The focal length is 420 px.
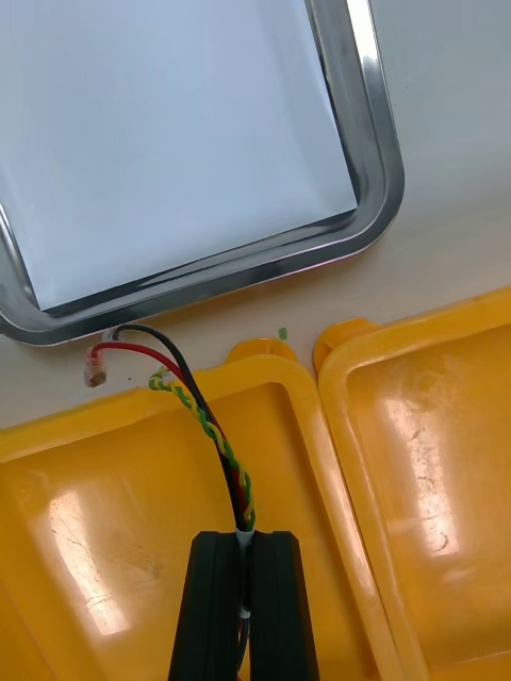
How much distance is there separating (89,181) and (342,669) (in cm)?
43.1

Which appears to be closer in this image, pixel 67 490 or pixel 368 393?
pixel 368 393

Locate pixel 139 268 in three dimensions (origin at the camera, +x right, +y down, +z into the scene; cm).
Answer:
(-6.8, -4.6, 26.9)

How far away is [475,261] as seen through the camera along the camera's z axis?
270mm

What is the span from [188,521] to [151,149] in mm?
262

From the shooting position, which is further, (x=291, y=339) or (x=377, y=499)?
(x=291, y=339)

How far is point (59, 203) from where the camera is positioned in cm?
26.0

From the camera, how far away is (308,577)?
330 mm

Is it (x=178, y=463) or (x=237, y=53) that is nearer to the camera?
(x=237, y=53)

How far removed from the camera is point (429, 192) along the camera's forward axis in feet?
0.850

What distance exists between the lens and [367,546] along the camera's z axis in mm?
246

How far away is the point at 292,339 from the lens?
0.285 metres

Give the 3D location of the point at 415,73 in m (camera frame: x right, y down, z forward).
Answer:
(0.099, -0.155, 0.242)

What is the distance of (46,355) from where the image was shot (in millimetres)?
291

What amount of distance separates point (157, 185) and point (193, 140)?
3.4cm

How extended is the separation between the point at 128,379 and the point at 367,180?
0.202 metres

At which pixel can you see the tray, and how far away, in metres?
(379,129), 0.221 metres

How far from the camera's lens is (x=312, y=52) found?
0.238m
